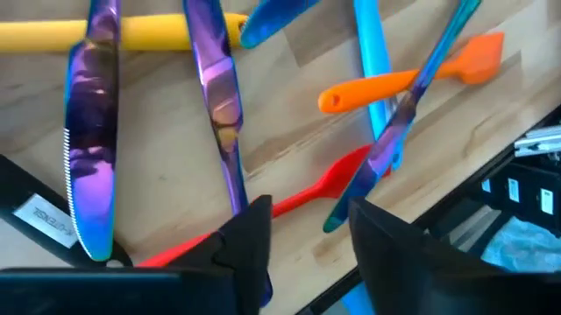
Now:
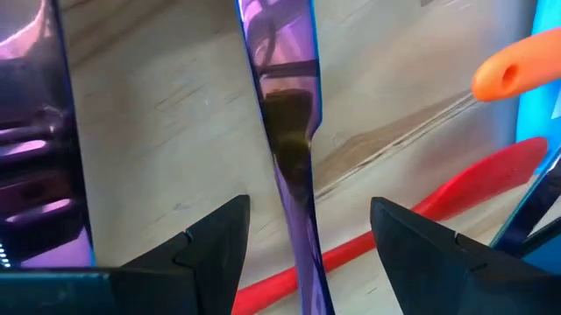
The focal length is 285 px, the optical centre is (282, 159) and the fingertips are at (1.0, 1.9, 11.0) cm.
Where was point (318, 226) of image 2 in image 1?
[247, 194]
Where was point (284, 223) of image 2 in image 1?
[227, 191]
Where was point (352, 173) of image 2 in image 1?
[271, 163]
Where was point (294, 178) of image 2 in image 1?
[228, 159]
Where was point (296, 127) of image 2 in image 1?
[230, 128]
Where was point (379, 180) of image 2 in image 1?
[289, 168]
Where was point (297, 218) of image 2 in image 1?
[235, 185]
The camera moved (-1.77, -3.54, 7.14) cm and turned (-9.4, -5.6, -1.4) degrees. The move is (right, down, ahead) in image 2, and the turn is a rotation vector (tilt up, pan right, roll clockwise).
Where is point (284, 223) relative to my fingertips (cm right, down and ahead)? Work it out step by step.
Same point in image 1: (227, 191)
Lens distortion: small
Without the rotation = (227, 191) rotated by (9.4, 5.6, 1.4) degrees = (256, 143)
Shift in y = 143 − 223 = -80 px
Pixels from centre = 143 − 159 = -16 px
Depth = (focal length × move down − pixels from centre × move ahead) ÷ shift = (285 × (-3.54) − (-16) × 7.14) ÷ (-80) = (-1008.9 − (-114.24)) ÷ (-80) = -894.66 ÷ (-80) = 11.2 cm
Right of the camera = (x − centre x) × depth ÷ focal length = (284 − 282) × 11.2 ÷ 285 = 0.1 cm
Down from the camera = (y − centre y) × depth ÷ focal length = (223 − 159) × 11.2 ÷ 285 = 2.5 cm
Offset = (right, down, depth) − fingertips = (0.1, 2.5, 11.2) − (1.0, 1.9, 11.0) = (-0.9, 0.6, 0.2) cm
Is that point where the fingertips would close? yes
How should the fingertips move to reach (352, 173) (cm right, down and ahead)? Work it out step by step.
Same point in image 1: (271, 163)
Lens distortion: small
Without the rotation = (271, 163) rotated by (9.4, 5.6, 1.4) degrees = (299, 116)
Shift in y = 116 − 173 = -57 px
Pixels from centre = 116 − 159 = -43 px
Depth = (focal length × move down − pixels from centre × move ahead) ÷ shift = (285 × (-3.54) − (-43) × 7.14) ÷ (-57) = (-1008.9 − (-307.02)) ÷ (-57) = -701.88 ÷ (-57) = 12.3 cm
Right of the camera = (x − centre x) × depth ÷ focal length = (352 − 282) × 12.3 ÷ 285 = 3.0 cm
Down from the camera = (y − centre y) × depth ÷ focal length = (173 − 159) × 12.3 ÷ 285 = 0.6 cm
Offset = (right, down, depth) − fingertips = (3.0, 0.6, 12.3) − (1.0, 1.9, 11.0) = (2.0, -1.3, 1.3) cm
Is that point where the fingertips would close? no
